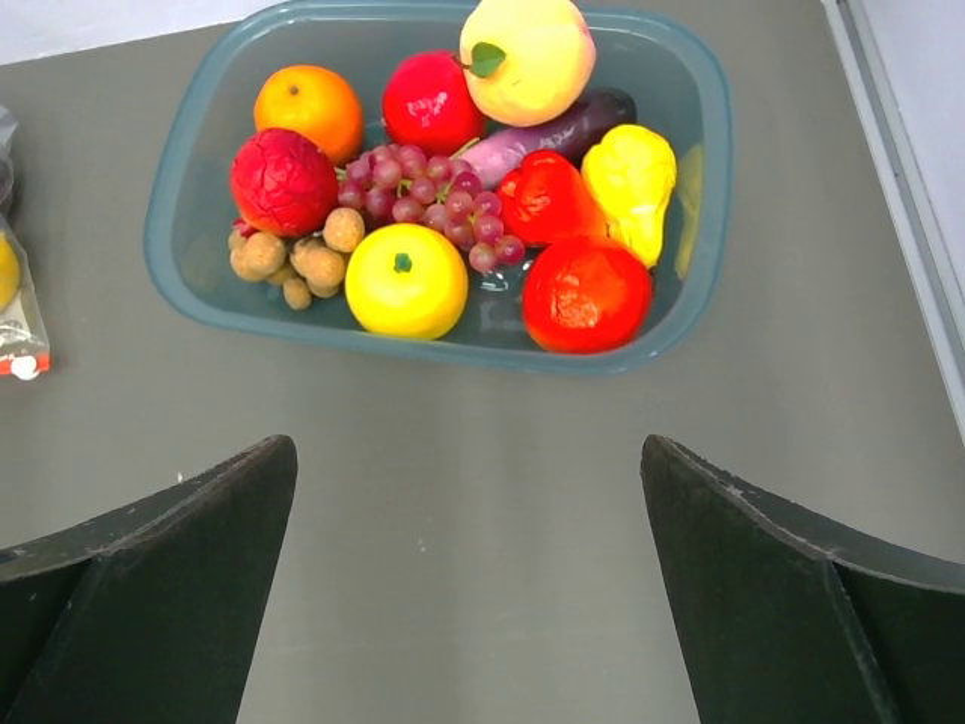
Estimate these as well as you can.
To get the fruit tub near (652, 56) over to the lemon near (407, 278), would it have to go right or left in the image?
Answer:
left
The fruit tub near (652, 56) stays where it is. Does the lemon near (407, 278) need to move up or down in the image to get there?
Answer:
up
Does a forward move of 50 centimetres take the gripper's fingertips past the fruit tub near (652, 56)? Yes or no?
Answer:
Yes
